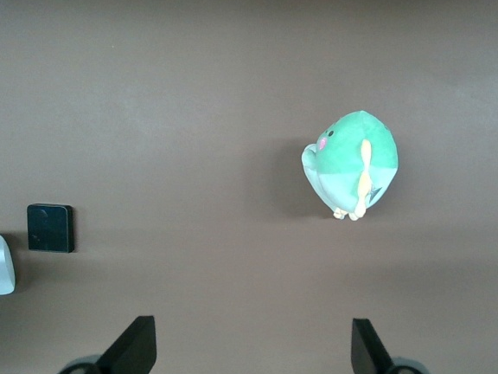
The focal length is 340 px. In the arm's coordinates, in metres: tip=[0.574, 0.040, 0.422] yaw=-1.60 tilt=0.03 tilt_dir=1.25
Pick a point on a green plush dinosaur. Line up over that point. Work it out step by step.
Green plush dinosaur: at (350, 166)
Going straight down, the gripper lands at: (276, 212)
Error right in the picture ≈ 0.093 m
Error up in the picture ≈ 0.079 m
Picture right, in the arm's axes = (cos(yaw), sin(yaw)) = (cos(-1.60), sin(-1.60)) = (-0.029, -1.000)
Picture up, in the arm's axes = (-sin(yaw), cos(yaw)) = (1.000, -0.029)
Move = error right · picture right + error up · picture up = 0.093 · (-0.029, -1.000) + 0.079 · (1.000, -0.029) = (0.076, -0.095) m
New position = tip + move = (0.574, 0.040) + (0.076, -0.095) = (0.650, -0.055) m
Length of the move = √(0.076² + (-0.095)²) = 0.122 m
Lined up already (within 0.02 m)? 0.122 ≥ 0.02, so no
